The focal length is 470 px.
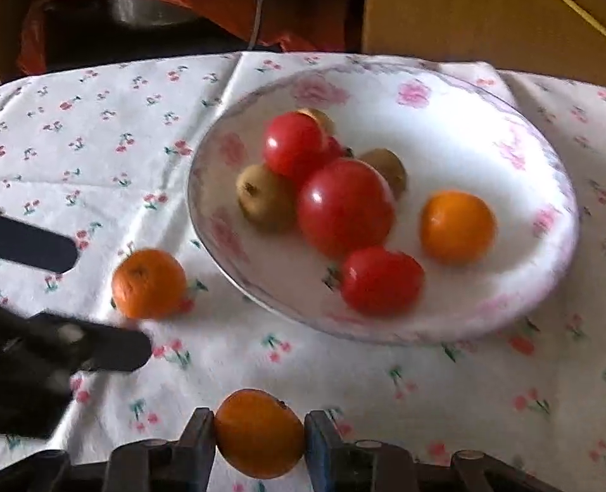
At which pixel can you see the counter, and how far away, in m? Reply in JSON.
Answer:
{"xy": [570, 411], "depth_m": 0.161}

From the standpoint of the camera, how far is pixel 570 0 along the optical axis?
263 millimetres

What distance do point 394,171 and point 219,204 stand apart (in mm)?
81

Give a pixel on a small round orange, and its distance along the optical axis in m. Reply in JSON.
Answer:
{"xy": [261, 433], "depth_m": 0.122}

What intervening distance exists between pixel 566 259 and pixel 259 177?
5.20 inches

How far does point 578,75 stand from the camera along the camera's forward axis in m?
0.31

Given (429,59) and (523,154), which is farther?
(429,59)

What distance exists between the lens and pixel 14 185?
265 millimetres

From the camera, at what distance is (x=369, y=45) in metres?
0.34

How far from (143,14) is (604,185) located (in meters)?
0.46

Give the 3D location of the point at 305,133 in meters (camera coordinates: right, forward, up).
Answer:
(0.002, 0.193, 0.047)

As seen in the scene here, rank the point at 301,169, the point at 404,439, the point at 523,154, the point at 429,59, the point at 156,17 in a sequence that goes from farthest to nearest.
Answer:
the point at 156,17 → the point at 429,59 → the point at 523,154 → the point at 301,169 → the point at 404,439

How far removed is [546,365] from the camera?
174 mm

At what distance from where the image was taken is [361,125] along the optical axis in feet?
0.85

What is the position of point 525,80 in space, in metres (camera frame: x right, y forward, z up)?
(0.164, 0.307, 0.126)

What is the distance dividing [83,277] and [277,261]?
10.0 centimetres

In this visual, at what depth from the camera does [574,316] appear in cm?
18.5

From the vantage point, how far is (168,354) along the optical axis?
7.42 inches

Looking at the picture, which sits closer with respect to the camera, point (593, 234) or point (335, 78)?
point (593, 234)
